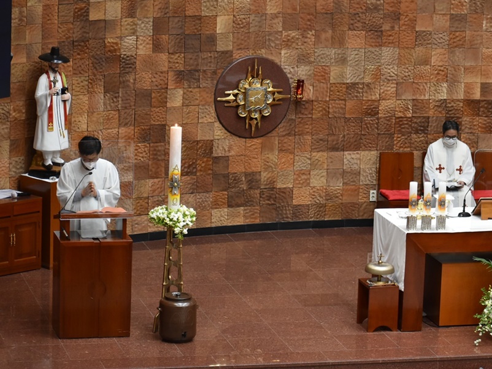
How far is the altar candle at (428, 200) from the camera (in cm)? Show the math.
Edges: (427, 181), (427, 214)
Real size ≈ 30.2 cm
Size in the image = 214 − 181 = 33 px
Focal length ≈ 2090 px
Distance from the camera = focal length × real size ÷ size in the image = 2090 × 30.2 ÷ 33 = 1912.7 cm
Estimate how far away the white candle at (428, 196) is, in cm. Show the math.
Edges: (427, 181), (427, 214)
Real size ≈ 30.2 cm
Size in the image = 214 − 181 = 33 px
Distance from the camera = focal length × real size ÷ size in the image = 2090 × 30.2 ÷ 33 = 1912.7 cm
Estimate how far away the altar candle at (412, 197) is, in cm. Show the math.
Edges: (413, 181), (412, 214)
Real size ≈ 31.9 cm
Size in the image = √((413 − 412)² + (214 − 181)²) = 33 px
Distance from the camera = focal length × real size ÷ size in the image = 2090 × 31.9 ÷ 33 = 2020.3 cm
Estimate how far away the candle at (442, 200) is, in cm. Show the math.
Edges: (442, 181), (441, 214)
Real size ≈ 31.4 cm
Size in the image = √((442 − 441)² + (214 − 181)²) = 33 px
Distance from the camera = focal length × real size ÷ size in the image = 2090 × 31.4 ÷ 33 = 1988.7 cm
